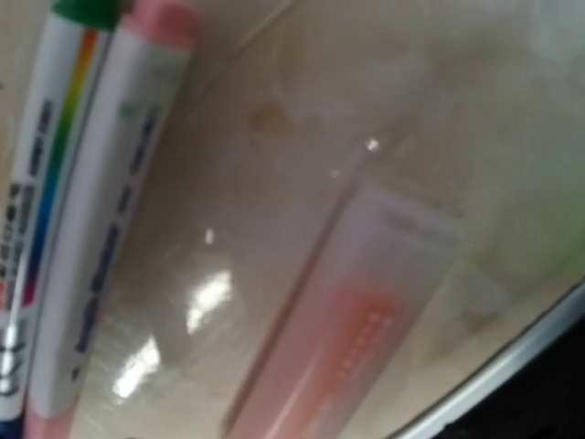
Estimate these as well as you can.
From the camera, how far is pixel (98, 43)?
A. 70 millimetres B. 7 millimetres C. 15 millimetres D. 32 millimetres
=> A
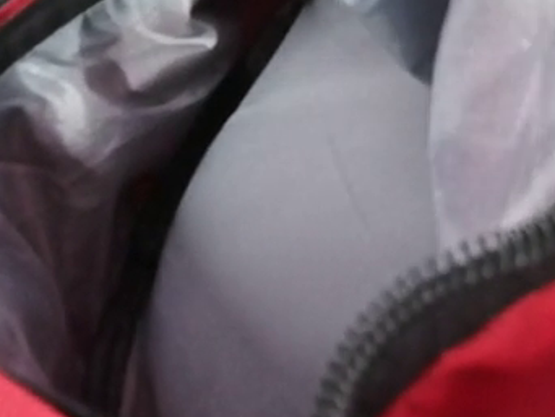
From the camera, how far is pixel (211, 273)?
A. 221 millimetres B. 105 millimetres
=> A
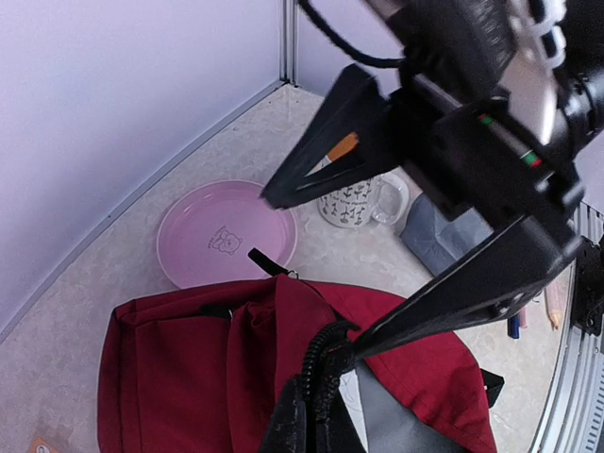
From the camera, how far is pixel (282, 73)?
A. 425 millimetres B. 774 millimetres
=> B
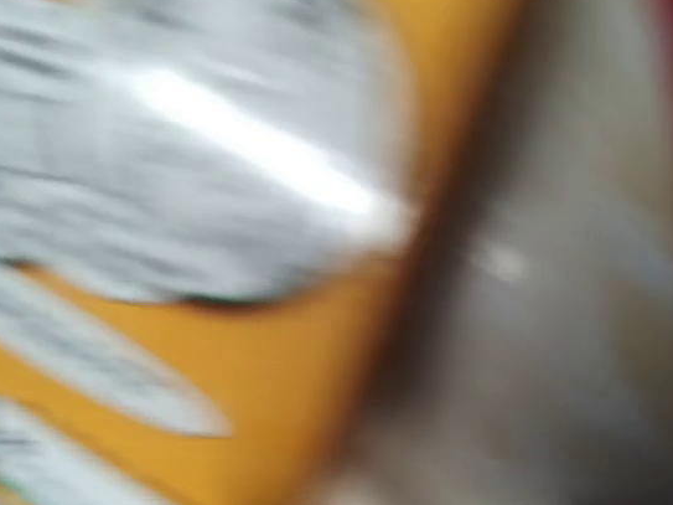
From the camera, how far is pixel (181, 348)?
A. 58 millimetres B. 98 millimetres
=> B
